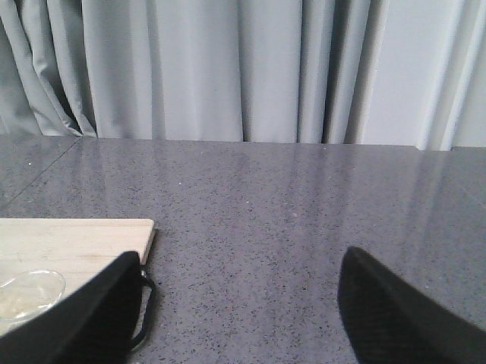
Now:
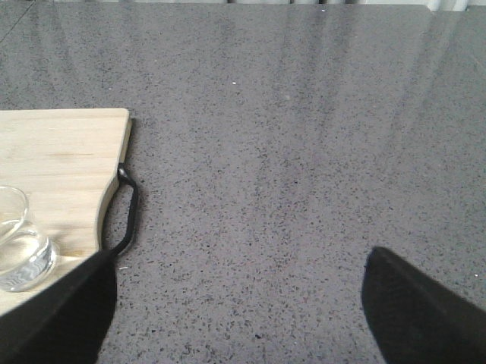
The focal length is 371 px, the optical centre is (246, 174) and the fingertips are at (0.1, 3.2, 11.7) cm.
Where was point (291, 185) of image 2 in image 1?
[299, 291]
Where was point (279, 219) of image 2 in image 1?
[288, 323]
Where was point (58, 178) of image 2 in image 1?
[86, 276]
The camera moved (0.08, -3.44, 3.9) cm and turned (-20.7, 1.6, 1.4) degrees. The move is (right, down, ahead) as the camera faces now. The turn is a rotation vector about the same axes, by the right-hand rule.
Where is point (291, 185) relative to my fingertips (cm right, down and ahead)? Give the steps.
Same point in image 1: (299, 291)
Lens distortion: small
With the camera's turn undone = (299, 291) rotated by (20.7, -1.6, -1.4) degrees = (287, 152)
Shift in y = 152 - 185 = -33 px
Pixels from centre = 152 - 174 = -22 px
Depth = (focal length · move down - pixels from centre · move ahead) / shift = (371 · (-3.44) - (-22) · 3.9) / (-33) = (-1276.24 - (-85.8)) / (-33) = -1190.44 / (-33) = 36.1 cm
Right of the camera = (x - centre x) · depth / focal length = (291 - 246) · 36.1 / 371 = 4.4 cm
Down from the camera = (y - centre y) · depth / focal length = (185 - 174) · 36.1 / 371 = 1.1 cm
From the fingertips = (right, down, depth) - fingertips = (4.4, 1.1, 36.1) - (0.1, 3.2, 11.7) = (4.3, -2.1, 24.4) cm
Between the fingers? no
